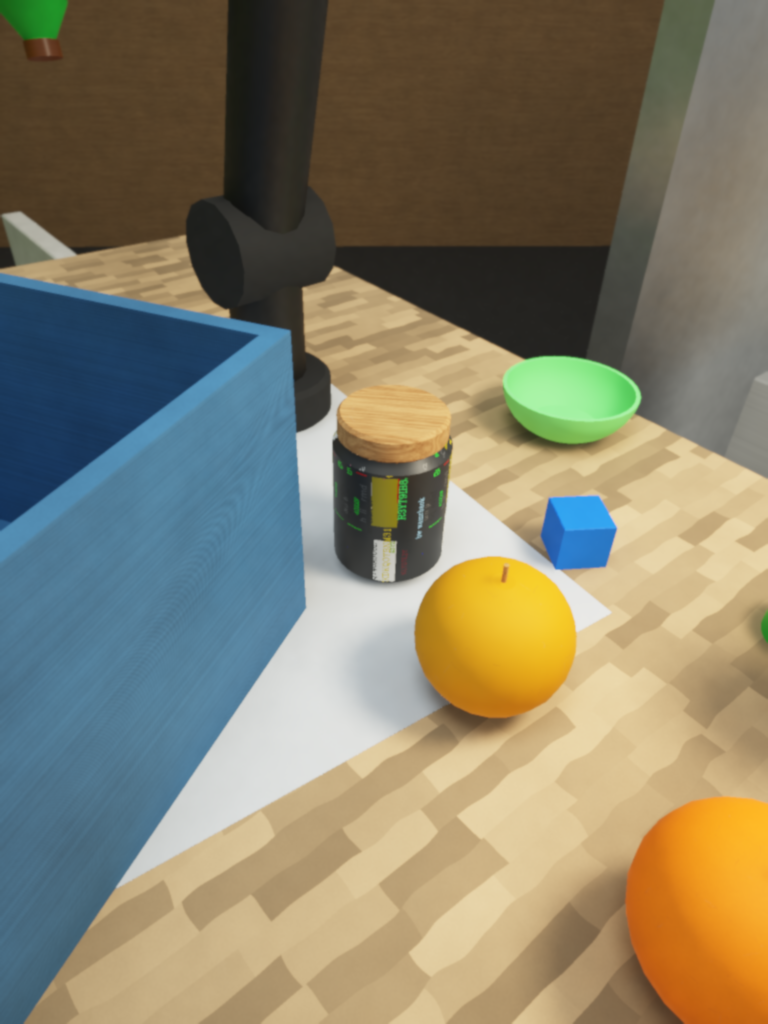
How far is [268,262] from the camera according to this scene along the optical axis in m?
0.47

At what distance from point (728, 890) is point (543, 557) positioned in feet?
0.81

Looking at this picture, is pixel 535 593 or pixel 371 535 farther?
pixel 371 535

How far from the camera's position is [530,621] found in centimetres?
31.4

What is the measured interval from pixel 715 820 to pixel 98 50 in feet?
10.37

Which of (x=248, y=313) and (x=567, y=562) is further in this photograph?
(x=248, y=313)

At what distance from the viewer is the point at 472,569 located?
0.34 meters

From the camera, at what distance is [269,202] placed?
1.497 feet

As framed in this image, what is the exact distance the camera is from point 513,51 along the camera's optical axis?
2701mm

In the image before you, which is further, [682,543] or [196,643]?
[682,543]

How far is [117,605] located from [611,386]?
18.19 inches

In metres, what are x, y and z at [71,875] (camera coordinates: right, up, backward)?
(-0.112, -0.130, -0.253)

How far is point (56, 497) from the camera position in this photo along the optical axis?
8.20 inches

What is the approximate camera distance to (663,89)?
86.4 cm

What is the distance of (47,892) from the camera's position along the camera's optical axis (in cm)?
24.2

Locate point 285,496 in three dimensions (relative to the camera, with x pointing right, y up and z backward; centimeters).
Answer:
(-4.8, 0.8, -34.4)

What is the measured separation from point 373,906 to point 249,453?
0.19 meters
